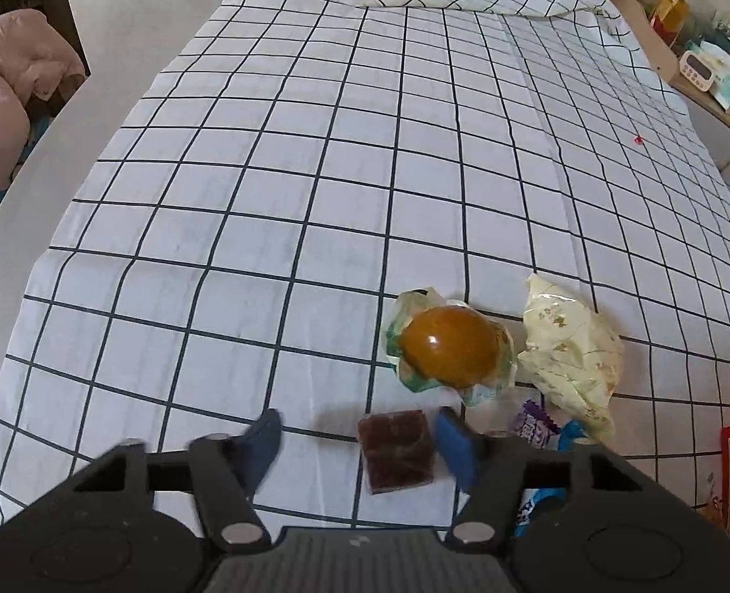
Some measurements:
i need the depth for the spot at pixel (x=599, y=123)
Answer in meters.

0.341

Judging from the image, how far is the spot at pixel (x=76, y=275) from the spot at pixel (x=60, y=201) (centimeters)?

7.5

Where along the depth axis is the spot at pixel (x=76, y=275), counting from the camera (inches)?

7.5

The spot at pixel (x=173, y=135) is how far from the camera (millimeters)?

249

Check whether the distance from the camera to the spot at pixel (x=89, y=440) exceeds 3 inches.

Yes

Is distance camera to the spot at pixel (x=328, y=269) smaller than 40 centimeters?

Yes

